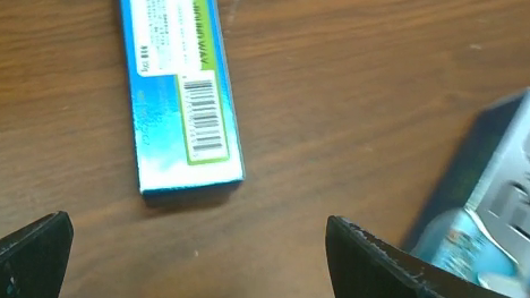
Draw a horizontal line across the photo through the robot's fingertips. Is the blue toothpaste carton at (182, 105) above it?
yes
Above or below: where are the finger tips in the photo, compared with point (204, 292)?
above
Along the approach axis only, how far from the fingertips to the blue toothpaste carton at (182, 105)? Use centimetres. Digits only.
7.4
